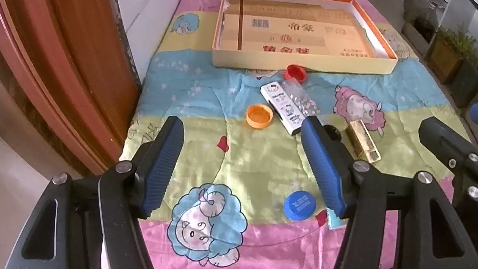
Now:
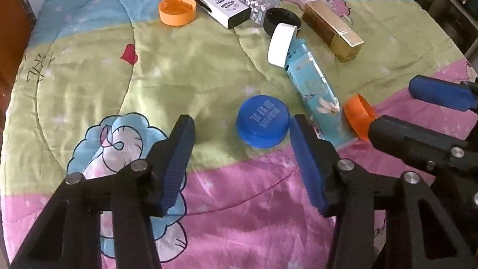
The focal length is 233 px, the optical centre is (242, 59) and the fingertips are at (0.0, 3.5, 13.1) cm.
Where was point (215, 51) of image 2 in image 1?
[280, 153]
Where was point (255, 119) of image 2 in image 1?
[295, 205]
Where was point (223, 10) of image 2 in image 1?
[291, 122]
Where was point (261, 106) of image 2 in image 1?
[300, 198]
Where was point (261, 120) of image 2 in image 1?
[298, 206]
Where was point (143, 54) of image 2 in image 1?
[232, 146]
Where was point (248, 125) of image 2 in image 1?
[289, 207]
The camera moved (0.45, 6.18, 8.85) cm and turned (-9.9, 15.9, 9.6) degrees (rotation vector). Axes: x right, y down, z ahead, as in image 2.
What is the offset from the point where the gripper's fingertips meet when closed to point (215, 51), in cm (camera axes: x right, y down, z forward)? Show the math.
In image 1: (280, 153)
Lens distortion: too large to triangulate
Depth ~ 16.5 cm
Right of the camera = (x - centre x) * depth / focal length = (215 - 242) * 16.5 / 233 = -1.9 cm
Down from the camera = (y - centre y) * depth / focal length = (51 - 59) * 16.5 / 233 = -0.6 cm
From the fingertips = (right, down, depth) - fingertips = (-1.9, -0.6, 16.5) - (0.0, 3.5, 13.1) = (-1.9, -4.1, 3.4) cm
If I closed now, would that point be between the fingertips? no
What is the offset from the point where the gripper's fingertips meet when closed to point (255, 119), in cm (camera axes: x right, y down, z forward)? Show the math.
In image 1: (295, 205)
Lens distortion: too large to triangulate
Depth ~ 11.9 cm
Right of the camera = (x - centre x) * depth / focal length = (255 - 242) * 11.9 / 233 = 0.7 cm
Down from the camera = (y - centre y) * depth / focal length = (119 - 59) * 11.9 / 233 = 3.1 cm
From the fingertips = (right, down, depth) - fingertips = (0.7, 3.1, 11.9) - (0.0, 3.5, 13.1) = (0.7, -0.4, -1.2) cm
If I closed now, would that point be between the fingertips? yes
